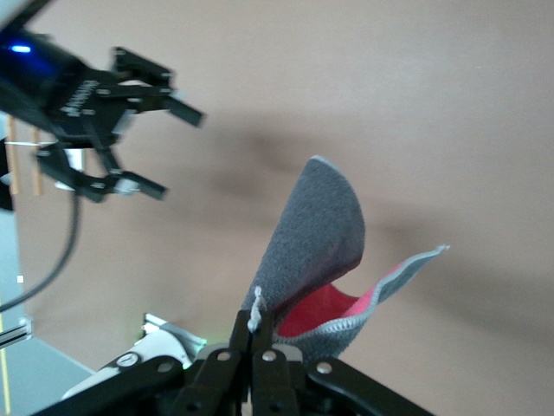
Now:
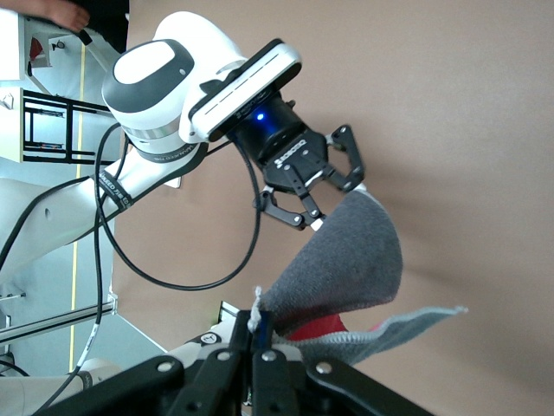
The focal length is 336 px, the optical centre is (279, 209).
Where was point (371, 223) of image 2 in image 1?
moved
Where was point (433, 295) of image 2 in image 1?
[355, 289]
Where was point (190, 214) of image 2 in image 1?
[99, 221]
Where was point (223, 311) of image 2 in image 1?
[148, 324]
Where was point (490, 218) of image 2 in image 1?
[404, 205]
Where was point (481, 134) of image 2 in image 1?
[389, 116]
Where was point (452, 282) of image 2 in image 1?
[372, 274]
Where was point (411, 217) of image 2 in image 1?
hidden
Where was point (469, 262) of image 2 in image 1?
[387, 252]
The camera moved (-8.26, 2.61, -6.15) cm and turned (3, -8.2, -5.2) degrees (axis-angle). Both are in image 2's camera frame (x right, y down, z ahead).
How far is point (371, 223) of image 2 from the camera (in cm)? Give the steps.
In image 1: it moved, so can't triangulate
Estimated depth ≈ 25.0 cm
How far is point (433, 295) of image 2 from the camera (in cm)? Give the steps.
In image 1: (355, 289)
Lens distortion: small
Corrected for the turn = (355, 289) rotated by (-3, 8.2, 5.2) degrees = (400, 321)
Disparity in x = 400 - 433 = -33 px
Pixels from centre = 400 - 279 = 121 px
Depth = (focal length × move right - pixels from centre × move ahead) / disparity = (336 × (-8.26) - 121 × (-6.15)) / (-33) = (-2775.36 - (-744.15)) / (-33) = -2031.21 / (-33) = 61.6 cm
